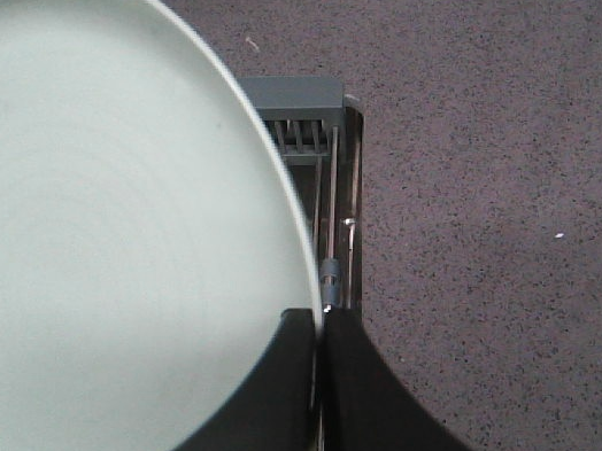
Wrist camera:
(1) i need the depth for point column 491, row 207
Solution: 41.6 centimetres from the camera.
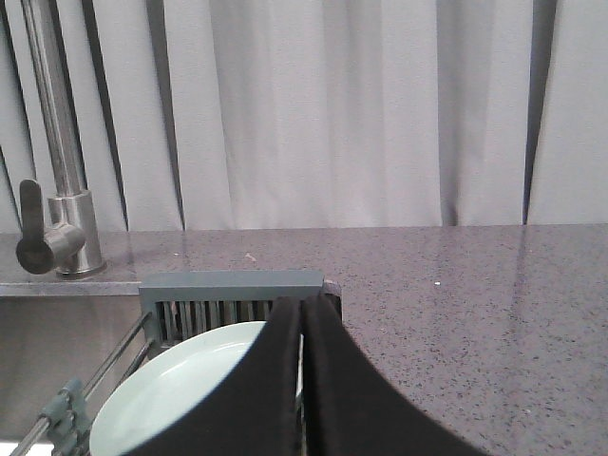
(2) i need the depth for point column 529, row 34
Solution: 55.1 centimetres from the camera.
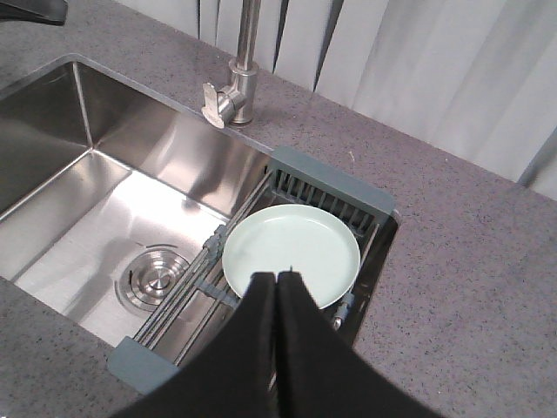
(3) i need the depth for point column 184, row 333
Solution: 53.2 centimetres from the camera.
